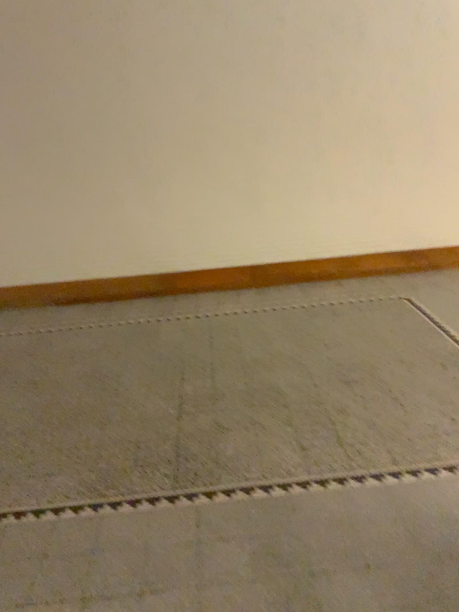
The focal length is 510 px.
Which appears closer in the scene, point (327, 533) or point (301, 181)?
point (327, 533)

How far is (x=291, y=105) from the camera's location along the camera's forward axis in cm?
426

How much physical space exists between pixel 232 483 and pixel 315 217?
2907 mm

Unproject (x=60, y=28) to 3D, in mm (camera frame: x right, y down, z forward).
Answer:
(-1327, -2129, 3990)

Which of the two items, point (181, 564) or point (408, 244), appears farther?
point (408, 244)

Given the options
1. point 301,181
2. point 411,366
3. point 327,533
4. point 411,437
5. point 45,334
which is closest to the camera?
point 327,533

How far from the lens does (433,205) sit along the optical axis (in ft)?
15.1

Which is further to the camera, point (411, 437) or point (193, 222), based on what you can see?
point (193, 222)

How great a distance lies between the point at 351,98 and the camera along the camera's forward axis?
426cm

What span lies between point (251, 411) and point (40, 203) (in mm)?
2799

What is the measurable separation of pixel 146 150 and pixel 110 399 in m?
2.25

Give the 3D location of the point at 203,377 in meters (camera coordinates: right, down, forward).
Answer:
(-0.16, 0.51, 3.27)

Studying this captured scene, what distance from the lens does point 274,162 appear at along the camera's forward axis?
4418mm

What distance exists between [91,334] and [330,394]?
2.07m

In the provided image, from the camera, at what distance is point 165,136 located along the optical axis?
4.30 m

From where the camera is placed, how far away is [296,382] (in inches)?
123

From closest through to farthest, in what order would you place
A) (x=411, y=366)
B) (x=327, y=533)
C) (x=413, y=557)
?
(x=413, y=557) < (x=327, y=533) < (x=411, y=366)

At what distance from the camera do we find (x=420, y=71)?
421 cm

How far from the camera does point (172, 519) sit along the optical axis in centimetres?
210

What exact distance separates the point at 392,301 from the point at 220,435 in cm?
226

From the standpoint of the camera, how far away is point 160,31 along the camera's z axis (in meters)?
4.03

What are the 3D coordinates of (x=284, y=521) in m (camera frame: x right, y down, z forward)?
(0.22, 0.89, 2.04)

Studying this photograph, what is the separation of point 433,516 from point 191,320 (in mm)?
2572
